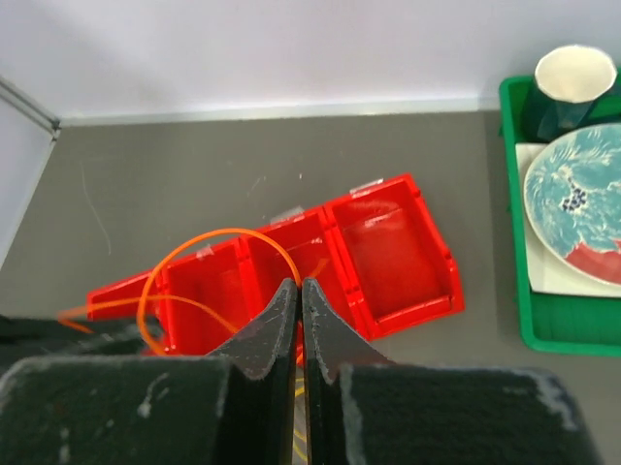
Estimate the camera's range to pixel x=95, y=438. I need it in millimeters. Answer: Looks like 29 millimeters.
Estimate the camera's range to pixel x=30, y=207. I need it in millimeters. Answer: Looks like 747 millimeters.
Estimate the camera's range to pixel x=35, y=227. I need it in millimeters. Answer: Looks like 723 millimeters.
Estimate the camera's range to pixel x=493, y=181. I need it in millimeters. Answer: Looks like 543 millimeters.
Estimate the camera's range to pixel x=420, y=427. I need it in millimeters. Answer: Looks like 30 millimeters.
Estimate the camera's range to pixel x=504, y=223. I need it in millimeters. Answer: Looks like 518 millimeters.
